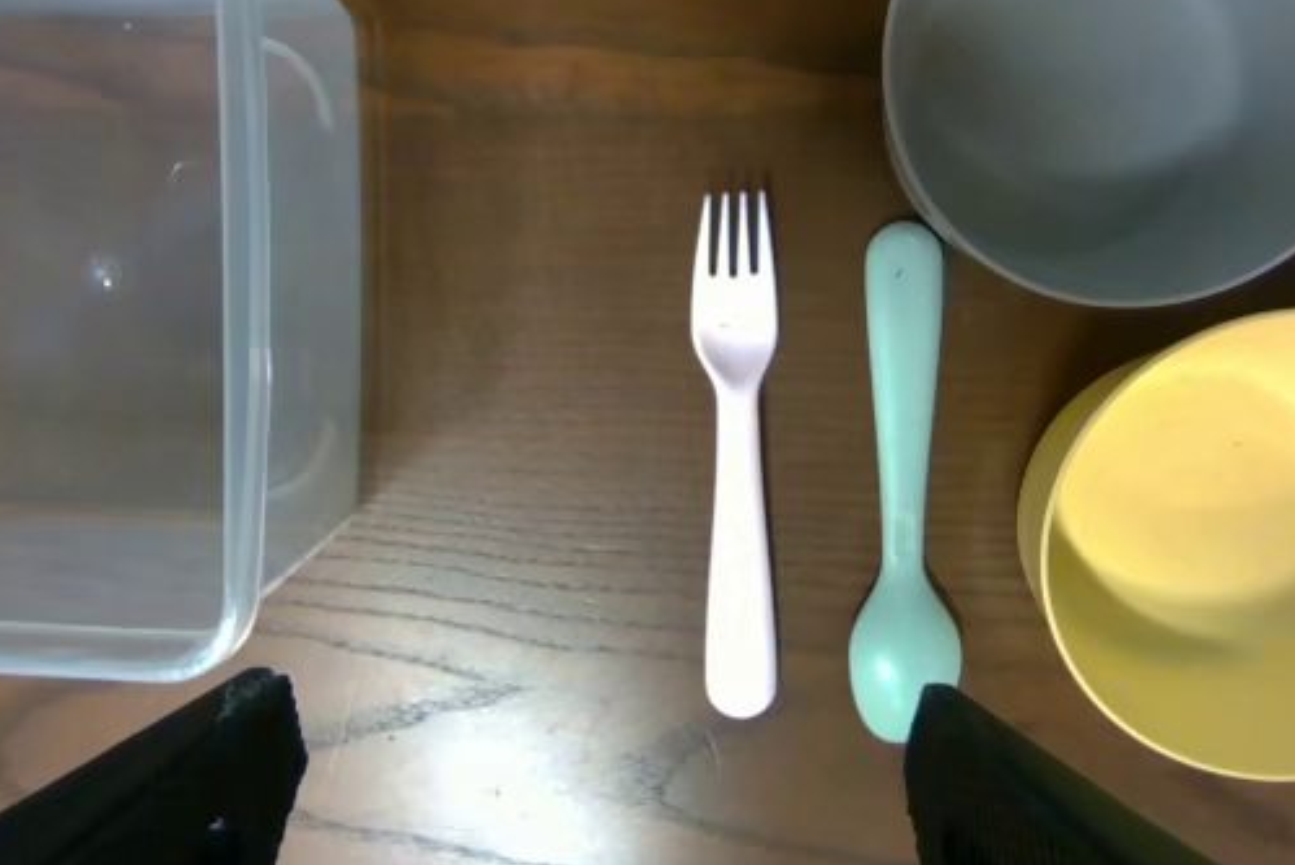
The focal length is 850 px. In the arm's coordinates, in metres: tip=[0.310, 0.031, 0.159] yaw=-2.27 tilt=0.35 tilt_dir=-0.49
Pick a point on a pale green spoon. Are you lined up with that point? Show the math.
Pale green spoon: at (901, 648)
Spot straight below the gripper: (634, 502)
Offset right in the picture ≈ 0.083 m
Offset up in the picture ≈ -0.043 m
Picture right, in the arm's axes = (cos(yaw), sin(yaw)) = (cos(-2.27), sin(-2.27)) = (-0.644, -0.765)
Picture up, in the arm's axes = (-sin(yaw), cos(yaw)) = (0.765, -0.644)
Move = offset right × picture right + offset up × picture up = 0.083 × (-0.644, -0.765) + (-0.043) × (0.765, -0.644) = (-0.086, -0.036) m
Goal = tip + move = (0.310, 0.031) + (-0.086, -0.036) = (0.224, -0.005) m
Distance to move = √((-0.086)² + (-0.036)²) = 0.093 m
Lined up (within 0.02 m)? 0.093 ≥ 0.02, so no
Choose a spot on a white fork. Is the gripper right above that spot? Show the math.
White fork: at (735, 294)
Spot straight below the gripper: (634, 502)
Offset right in the picture ≈ 0.029 m
Offset up in the picture ≈ 0.065 m
Picture right, in the arm's axes = (cos(yaw), sin(yaw)) = (cos(-2.27), sin(-2.27)) = (-0.644, -0.765)
Picture up, in the arm's axes = (-sin(yaw), cos(yaw)) = (0.765, -0.644)
Move = offset right × picture right + offset up × picture up = 0.029 × (-0.644, -0.765) + 0.065 × (0.765, -0.644) = (0.031, -0.064) m
Goal = tip + move = (0.310, 0.031) + (0.031, -0.064) = (0.341, -0.033) m
Distance to move = √(0.031² + (-0.064)²) = 0.071 m
Lined up (within 0.02 m)? 0.071 ≥ 0.02, so no
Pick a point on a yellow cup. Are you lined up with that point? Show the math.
Yellow cup: at (1226, 518)
Spot straight below the gripper: (634, 502)
Offset right in the picture ≈ 0.177 m
Offset up in the picture ≈ 0.000 m
Picture right, in the arm's axes = (cos(yaw), sin(yaw)) = (cos(-2.27), sin(-2.27)) = (-0.644, -0.765)
Picture up, in the arm's axes = (-sin(yaw), cos(yaw)) = (0.765, -0.644)
Move = offset right × picture right + offset up × picture up = 0.177 × (-0.644, -0.765) + 0.000 × (0.765, -0.644) = (-0.114, -0.135) m
Goal = tip + move = (0.310, 0.031) + (-0.114, -0.135) = (0.196, -0.104) m
Distance to move = √((-0.114)² + (-0.135)²) = 0.177 m
Lined up (within 0.02 m)? 0.177 ≥ 0.02, so no
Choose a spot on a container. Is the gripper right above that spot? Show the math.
Container: at (66, 237)
Spot straight below the gripper: (634, 502)
Offset right in the picture ≈ -0.185 m
Offset up in the picture ≈ 0.083 m
Picture right, in the arm's axes = (cos(yaw), sin(yaw)) = (cos(-2.27), sin(-2.27)) = (-0.644, -0.765)
Picture up, in the arm's axes = (-sin(yaw), cos(yaw)) = (0.765, -0.644)
Move = offset right × picture right + offset up × picture up = -0.185 × (-0.644, -0.765) + 0.083 × (0.765, -0.644) = (0.183, 0.088) m
Goal = tip + move = (0.310, 0.031) + (0.183, 0.088) = (0.493, 0.119) m
Distance to move = √(0.183² + 0.088²) = 0.203 m
Lined up (within 0.02 m)? 0.203 ≥ 0.02, so no
